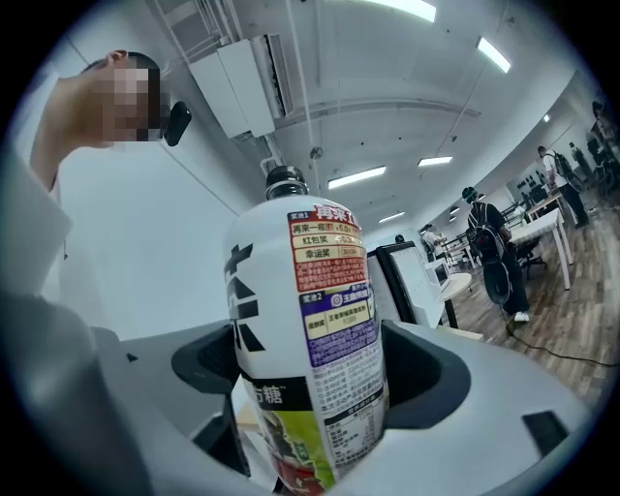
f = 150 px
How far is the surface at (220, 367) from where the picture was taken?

Somewhere near 6.4 centimeters.

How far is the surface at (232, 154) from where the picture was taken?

Somewhere near 167.7 centimeters.

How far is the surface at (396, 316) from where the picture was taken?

Somewhere near 51.7 centimeters.

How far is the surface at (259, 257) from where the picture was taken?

Somewhere near 7.2 centimeters.

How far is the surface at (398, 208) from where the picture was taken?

Somewhere near 561.6 centimeters.

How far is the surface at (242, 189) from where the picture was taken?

Somewhere near 182.5 centimeters.

